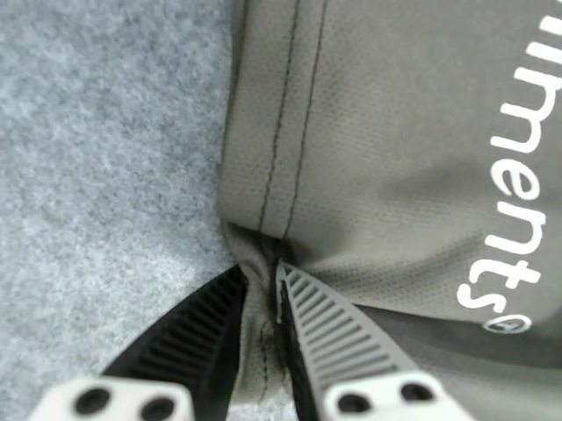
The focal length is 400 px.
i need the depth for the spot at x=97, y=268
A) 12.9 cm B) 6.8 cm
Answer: A
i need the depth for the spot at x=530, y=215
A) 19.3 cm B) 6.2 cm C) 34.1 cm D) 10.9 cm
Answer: D
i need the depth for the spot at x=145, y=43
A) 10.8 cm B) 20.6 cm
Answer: A
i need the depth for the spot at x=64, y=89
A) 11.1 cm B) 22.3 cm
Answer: A
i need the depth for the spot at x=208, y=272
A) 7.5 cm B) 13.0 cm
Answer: B
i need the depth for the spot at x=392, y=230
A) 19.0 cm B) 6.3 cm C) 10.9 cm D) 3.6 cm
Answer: C
